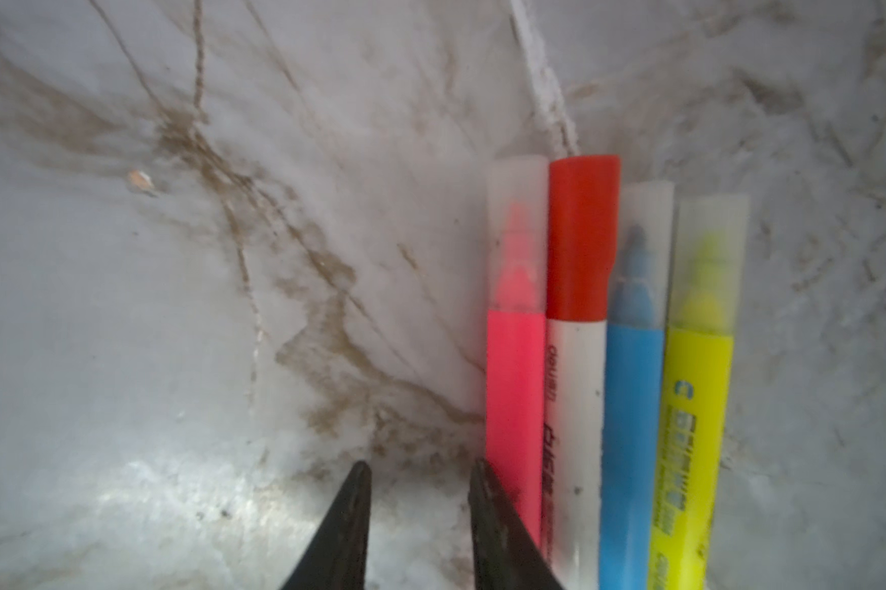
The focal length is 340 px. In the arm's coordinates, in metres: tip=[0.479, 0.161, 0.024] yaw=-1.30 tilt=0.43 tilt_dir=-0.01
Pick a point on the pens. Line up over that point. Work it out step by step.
Pens: at (632, 403)
Going straight down, the gripper lands at: (422, 470)
Offset right in the picture: about 0.056 m
Offset up in the picture: about 0.021 m
Picture right, in the arm's axes = (cos(yaw), sin(yaw)) = (cos(-1.30), sin(-1.30)) = (0.267, -0.964)
Picture up, in the arm's axes = (-sin(yaw), cos(yaw)) = (0.964, 0.267)
Move = offset right * picture right + offset up * picture up = 0.056 * (0.267, -0.964) + 0.021 * (0.964, 0.267) = (0.035, -0.048) m
Target = tip + move = (0.479, 0.161) + (0.035, -0.048) = (0.514, 0.113) m
Distance to move = sqrt(0.035^2 + (-0.048)^2) = 0.059 m
Lined up to begin with (within 0.02 m)? 0.059 >= 0.02, so no
